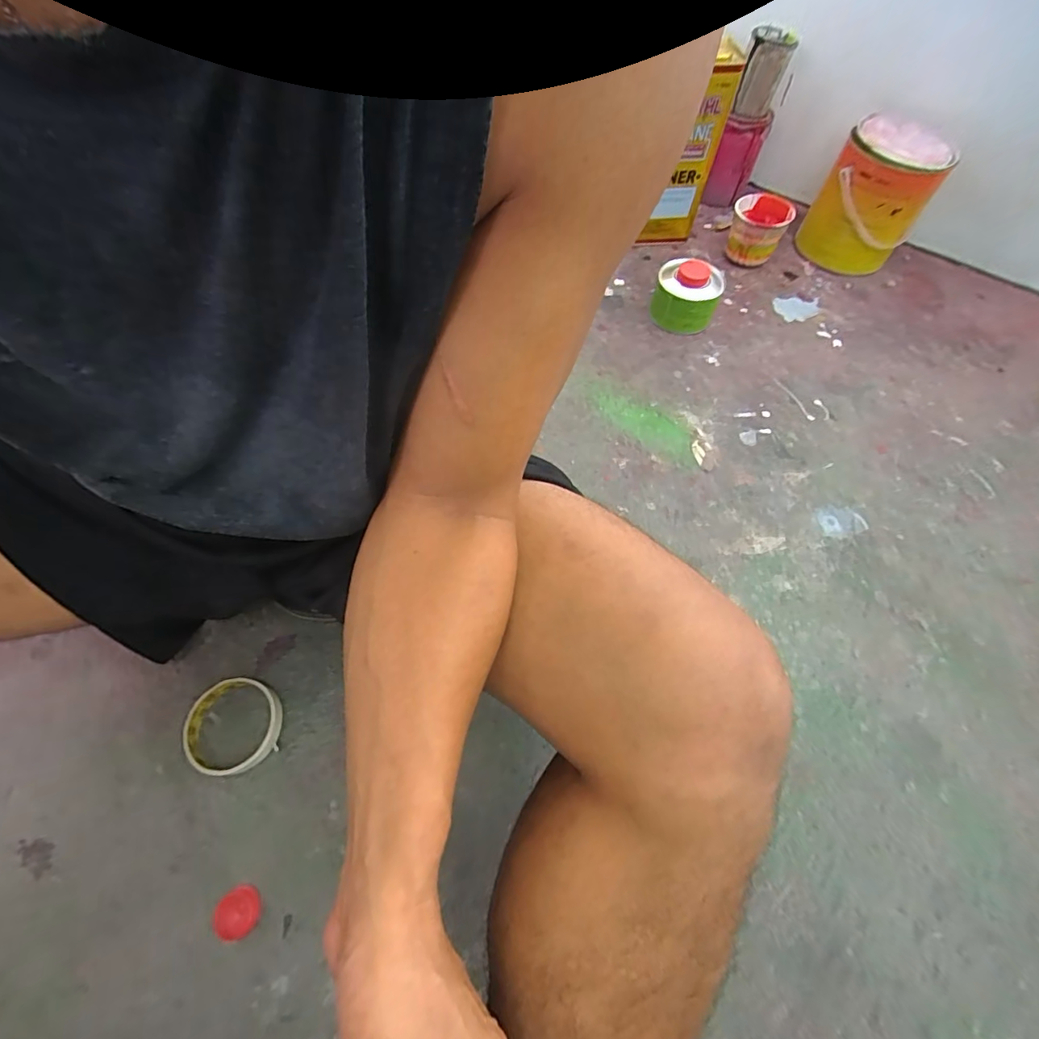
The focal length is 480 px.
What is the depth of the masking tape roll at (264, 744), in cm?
45.2
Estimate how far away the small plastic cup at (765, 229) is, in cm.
82.5
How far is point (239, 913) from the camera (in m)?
0.387
